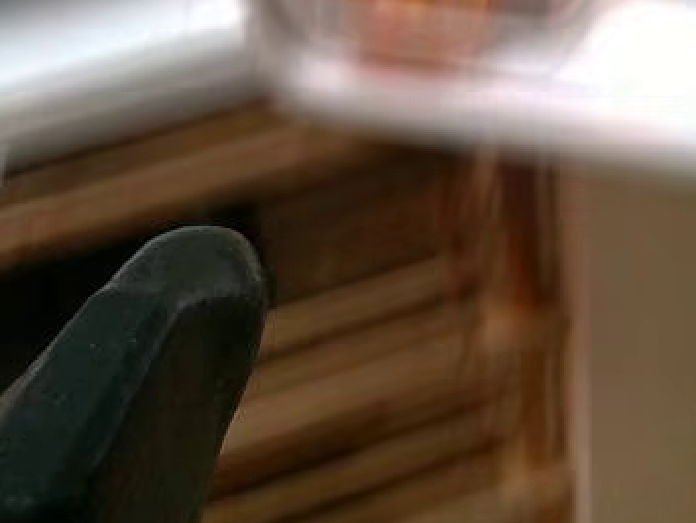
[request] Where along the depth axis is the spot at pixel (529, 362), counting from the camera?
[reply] Roughly 23 inches
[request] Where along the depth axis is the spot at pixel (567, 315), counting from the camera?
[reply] Roughly 20 inches
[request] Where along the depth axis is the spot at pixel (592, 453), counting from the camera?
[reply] Roughly 26 inches
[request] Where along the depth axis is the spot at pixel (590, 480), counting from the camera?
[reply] Roughly 28 inches
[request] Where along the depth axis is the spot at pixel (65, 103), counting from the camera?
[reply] Roughly 17 inches
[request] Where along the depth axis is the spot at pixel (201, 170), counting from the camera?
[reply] Roughly 18 inches
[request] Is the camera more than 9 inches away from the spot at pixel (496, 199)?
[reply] Yes
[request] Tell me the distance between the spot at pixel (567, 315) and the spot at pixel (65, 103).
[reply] Roughly 13 inches
